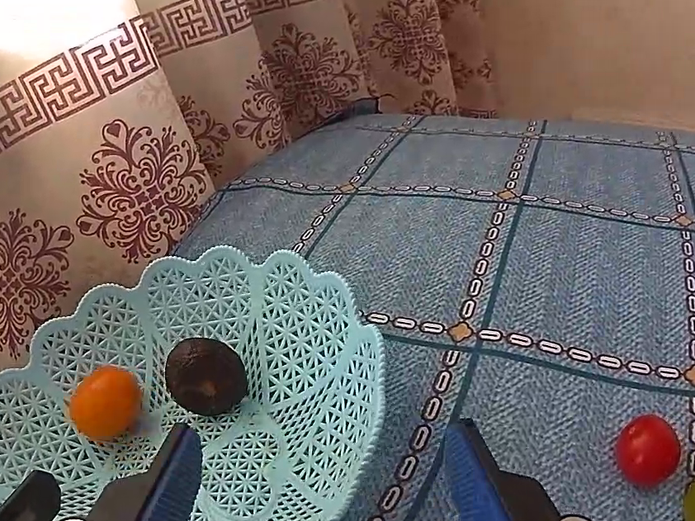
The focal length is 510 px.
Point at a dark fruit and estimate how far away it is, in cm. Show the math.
Position in the image: (205, 375)
Endpoints: (164, 377), (246, 377)
Size in the image = 246 - 164 = 82 px
Real size: about 4.2 cm
Depth = focal length * real size / size in the image = 510 * 4.2 / 82 = 26.1 cm
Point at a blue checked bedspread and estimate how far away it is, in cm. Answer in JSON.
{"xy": [616, 267], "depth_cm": 26.4}
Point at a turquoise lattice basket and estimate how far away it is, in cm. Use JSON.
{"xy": [304, 498], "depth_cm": 20.4}
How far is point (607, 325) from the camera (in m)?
0.238
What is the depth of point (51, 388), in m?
0.260
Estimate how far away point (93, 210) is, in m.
0.403
